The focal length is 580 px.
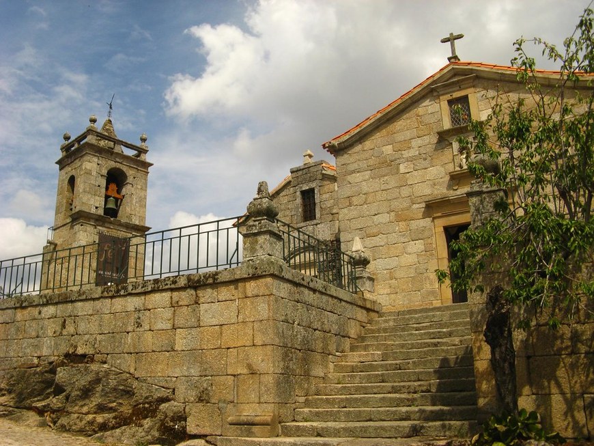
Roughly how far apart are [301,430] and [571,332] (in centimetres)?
353

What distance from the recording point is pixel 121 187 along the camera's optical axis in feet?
64.7

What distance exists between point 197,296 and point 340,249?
612 centimetres

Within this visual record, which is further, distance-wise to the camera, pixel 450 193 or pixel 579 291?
pixel 450 193

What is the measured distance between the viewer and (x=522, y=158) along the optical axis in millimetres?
6715

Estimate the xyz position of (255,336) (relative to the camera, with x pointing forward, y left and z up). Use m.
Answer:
(7.92, 0.57, -1.56)

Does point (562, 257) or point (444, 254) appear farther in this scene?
point (444, 254)

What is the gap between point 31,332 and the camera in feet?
35.3

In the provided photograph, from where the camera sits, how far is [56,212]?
1950cm

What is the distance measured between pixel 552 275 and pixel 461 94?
8.21 metres

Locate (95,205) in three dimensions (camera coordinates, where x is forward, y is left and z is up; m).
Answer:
(18.36, 6.43, 0.54)

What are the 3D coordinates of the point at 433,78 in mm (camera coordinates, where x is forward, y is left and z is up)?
(13664, -3232, 3418)

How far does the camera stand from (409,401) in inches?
300

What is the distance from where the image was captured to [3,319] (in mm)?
11328

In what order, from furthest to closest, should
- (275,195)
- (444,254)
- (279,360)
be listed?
(275,195) > (444,254) > (279,360)

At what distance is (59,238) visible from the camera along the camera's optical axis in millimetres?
18844

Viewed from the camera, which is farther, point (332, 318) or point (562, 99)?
point (332, 318)

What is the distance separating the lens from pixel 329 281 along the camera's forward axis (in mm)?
10156

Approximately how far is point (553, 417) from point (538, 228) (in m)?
2.06

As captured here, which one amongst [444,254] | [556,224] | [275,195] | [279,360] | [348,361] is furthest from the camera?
[275,195]

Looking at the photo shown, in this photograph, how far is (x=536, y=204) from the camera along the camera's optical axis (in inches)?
237

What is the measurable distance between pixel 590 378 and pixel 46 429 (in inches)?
322

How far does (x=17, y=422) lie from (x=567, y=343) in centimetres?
876
